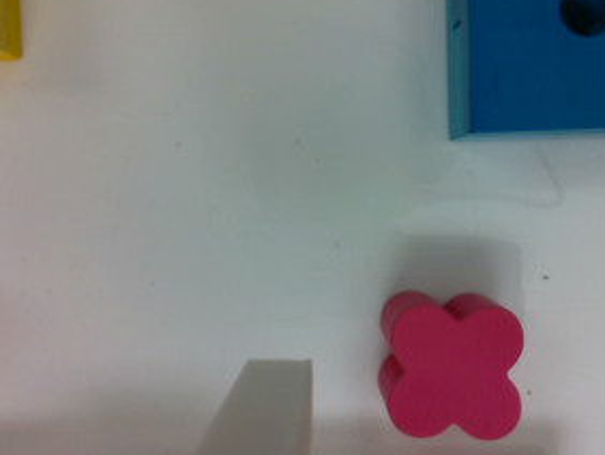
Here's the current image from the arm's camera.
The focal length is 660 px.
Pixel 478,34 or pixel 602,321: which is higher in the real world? Pixel 478,34
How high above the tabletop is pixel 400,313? 0.023 metres
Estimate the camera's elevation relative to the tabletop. 0.216 metres
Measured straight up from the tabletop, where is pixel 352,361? 0.000 metres
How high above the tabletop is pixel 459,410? 0.024 metres
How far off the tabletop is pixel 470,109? 0.029 metres
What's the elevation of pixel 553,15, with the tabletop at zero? 0.029 metres
